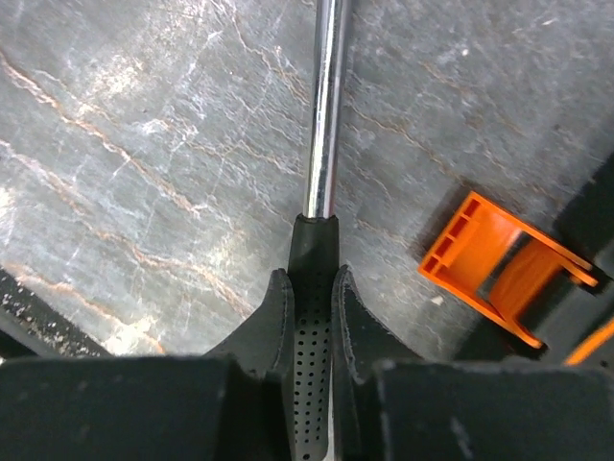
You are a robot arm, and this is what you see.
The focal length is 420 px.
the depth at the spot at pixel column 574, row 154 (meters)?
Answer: 0.147 meters
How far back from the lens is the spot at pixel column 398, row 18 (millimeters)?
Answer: 129 millimeters
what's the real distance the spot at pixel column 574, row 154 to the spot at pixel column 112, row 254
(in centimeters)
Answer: 17.6 centimeters
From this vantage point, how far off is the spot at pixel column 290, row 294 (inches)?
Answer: 4.6 inches
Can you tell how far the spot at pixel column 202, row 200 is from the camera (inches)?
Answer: 6.0 inches
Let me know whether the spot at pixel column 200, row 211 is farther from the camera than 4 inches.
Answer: yes
